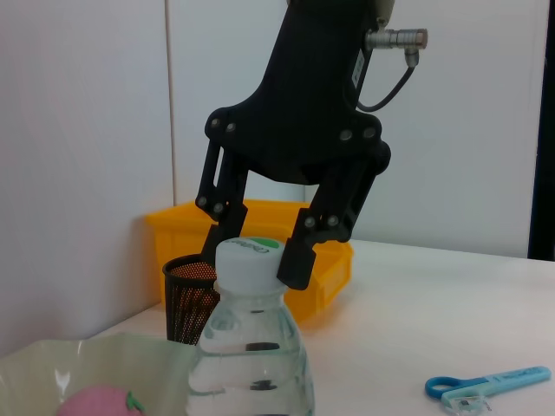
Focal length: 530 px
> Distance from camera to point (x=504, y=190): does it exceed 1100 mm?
No.
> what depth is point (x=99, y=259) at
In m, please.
0.580 m.
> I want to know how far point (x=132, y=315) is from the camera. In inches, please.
24.9 in.
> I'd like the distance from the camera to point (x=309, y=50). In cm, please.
23.8 cm.
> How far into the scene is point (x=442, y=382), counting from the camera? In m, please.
0.468 m.
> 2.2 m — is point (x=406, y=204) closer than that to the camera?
Yes.
